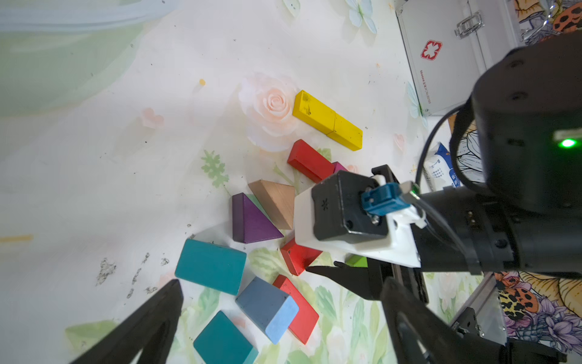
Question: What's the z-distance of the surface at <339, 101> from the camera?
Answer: Approximately 322 mm.

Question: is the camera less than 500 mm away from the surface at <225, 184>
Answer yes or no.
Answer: Yes.

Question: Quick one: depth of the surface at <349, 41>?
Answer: Depth: 365 mm.

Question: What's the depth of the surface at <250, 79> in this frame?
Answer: Around 239 mm.

